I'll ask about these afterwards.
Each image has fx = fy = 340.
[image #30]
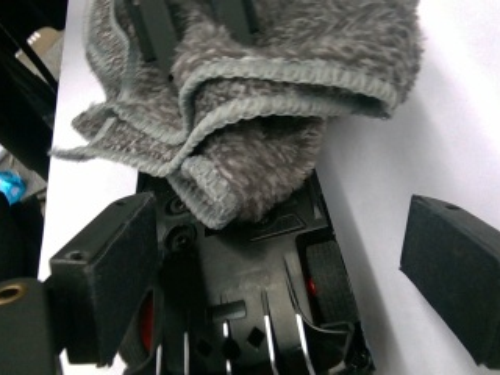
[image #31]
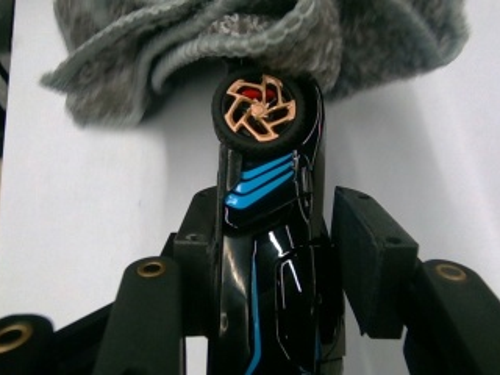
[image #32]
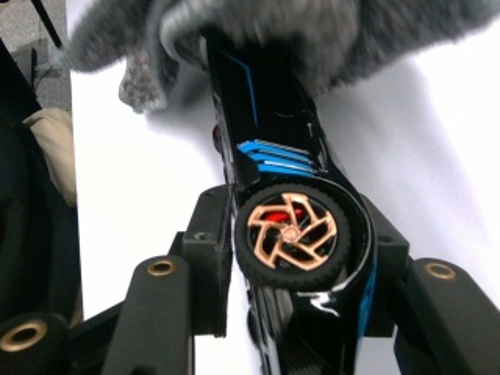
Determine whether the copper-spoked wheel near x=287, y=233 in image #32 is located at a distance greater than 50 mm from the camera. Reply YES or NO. YES
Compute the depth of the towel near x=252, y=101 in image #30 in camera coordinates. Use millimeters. 88
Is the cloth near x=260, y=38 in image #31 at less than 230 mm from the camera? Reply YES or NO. YES
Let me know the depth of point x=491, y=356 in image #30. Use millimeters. 67
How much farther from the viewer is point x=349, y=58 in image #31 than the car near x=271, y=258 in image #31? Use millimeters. 45
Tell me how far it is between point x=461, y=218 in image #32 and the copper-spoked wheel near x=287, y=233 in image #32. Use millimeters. 108
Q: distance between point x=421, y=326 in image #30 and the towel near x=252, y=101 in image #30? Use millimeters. 92
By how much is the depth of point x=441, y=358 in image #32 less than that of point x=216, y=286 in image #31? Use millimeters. 23
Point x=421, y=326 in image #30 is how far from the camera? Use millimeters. 112
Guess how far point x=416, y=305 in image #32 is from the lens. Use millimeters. 64
